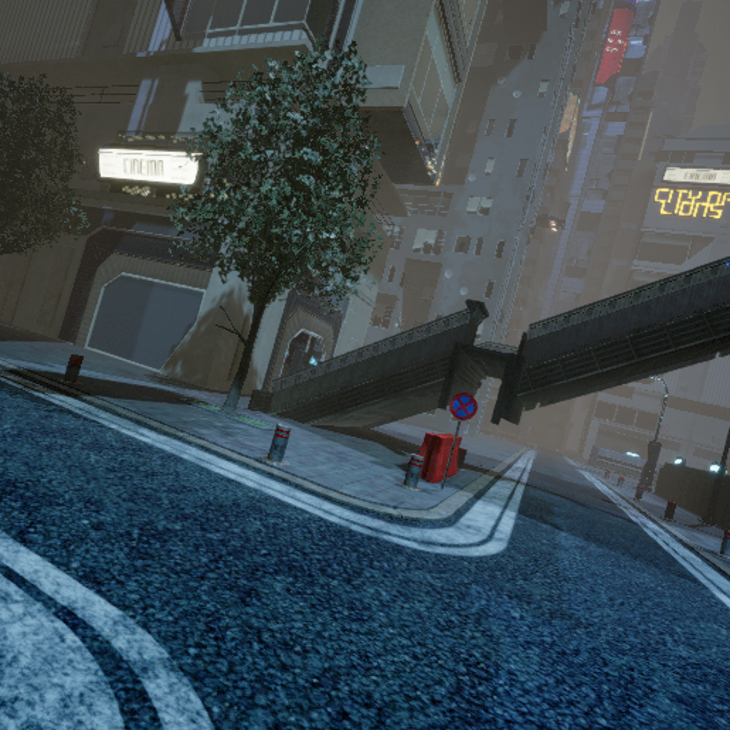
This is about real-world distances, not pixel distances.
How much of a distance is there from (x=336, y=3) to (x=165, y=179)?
32.1 feet

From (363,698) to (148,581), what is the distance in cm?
144

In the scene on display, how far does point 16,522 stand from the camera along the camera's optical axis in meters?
2.96

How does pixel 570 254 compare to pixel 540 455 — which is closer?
pixel 540 455

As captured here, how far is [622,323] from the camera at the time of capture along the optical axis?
10.4 metres

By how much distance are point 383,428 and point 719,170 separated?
75576 millimetres

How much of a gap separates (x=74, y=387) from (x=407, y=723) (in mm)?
8443

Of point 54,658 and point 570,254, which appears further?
point 570,254

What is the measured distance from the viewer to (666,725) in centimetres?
286

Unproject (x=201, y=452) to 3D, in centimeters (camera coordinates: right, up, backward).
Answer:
(-234, -127, -638)

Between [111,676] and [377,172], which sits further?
[377,172]

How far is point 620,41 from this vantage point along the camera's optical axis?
67.7 meters

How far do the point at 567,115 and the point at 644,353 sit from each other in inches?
2446

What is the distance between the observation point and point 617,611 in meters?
4.69

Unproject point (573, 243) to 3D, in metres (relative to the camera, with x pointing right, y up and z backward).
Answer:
(30.42, 17.79, -68.13)

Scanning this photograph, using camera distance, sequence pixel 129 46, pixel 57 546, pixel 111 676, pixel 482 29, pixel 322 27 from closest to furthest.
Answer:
pixel 111 676
pixel 57 546
pixel 322 27
pixel 129 46
pixel 482 29

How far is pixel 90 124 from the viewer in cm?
1923

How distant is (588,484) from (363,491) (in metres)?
18.0

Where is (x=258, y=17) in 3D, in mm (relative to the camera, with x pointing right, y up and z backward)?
(-4077, 13197, -17224)

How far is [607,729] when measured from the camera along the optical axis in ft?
8.62

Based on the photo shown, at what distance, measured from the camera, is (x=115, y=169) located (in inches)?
675

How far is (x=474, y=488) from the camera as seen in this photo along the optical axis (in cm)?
1000

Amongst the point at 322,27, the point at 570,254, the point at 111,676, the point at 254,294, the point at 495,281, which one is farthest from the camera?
the point at 570,254
